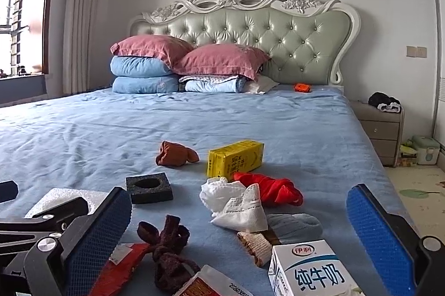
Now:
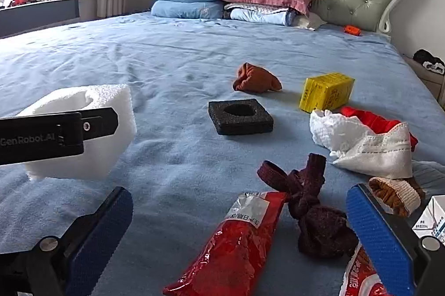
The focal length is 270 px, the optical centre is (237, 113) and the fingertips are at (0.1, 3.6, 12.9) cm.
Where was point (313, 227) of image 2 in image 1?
[162, 267]
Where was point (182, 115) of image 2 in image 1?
[107, 189]
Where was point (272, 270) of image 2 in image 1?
[131, 294]
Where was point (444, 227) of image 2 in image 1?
[278, 272]
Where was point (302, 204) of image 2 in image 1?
[157, 252]
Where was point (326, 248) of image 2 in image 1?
[169, 283]
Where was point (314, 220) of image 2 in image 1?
[162, 263]
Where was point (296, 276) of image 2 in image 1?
out of view
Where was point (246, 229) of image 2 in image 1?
[109, 265]
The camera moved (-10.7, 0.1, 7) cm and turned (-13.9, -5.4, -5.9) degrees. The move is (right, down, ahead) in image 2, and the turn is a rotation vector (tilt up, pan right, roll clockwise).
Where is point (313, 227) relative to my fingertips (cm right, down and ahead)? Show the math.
Same point in image 1: (162, 267)
Lens distortion: too large to triangulate
Depth by eye ~ 16.3 cm
Right of the camera ~ 5.1 cm
Down from the camera ~ 7.6 cm
From the fingertips = (right, down, depth) - fingertips = (5.1, 7.6, 16.3) - (0.1, 3.6, 12.9) = (5.0, 4.0, 3.4) cm
Between the fingers? no
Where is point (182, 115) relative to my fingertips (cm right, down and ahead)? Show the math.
Same point in image 1: (107, 189)
Lens distortion: too large to triangulate
Depth by eye ~ 35.9 cm
Right of the camera = (x - centre x) * depth / focal length = (182 - 237) * 35.9 / 270 = -7.3 cm
Down from the camera = (y - centre y) * depth / focal length = (115 - 113) * 35.9 / 270 = 0.3 cm
From the fingertips = (right, down, depth) - fingertips = (-7.3, 0.3, 35.9) - (0.1, 3.6, 12.9) = (-7.4, -3.3, 23.0) cm
Between the fingers? no
